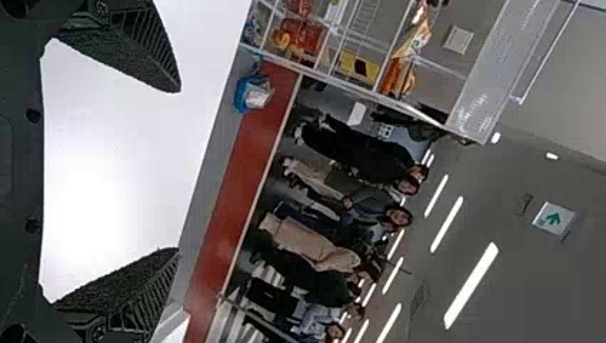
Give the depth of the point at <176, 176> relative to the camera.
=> 49.3 centimetres
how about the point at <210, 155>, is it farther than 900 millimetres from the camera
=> yes
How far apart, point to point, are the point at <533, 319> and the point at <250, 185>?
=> 277.5 centimetres
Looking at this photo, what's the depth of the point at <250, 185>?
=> 319.0 centimetres
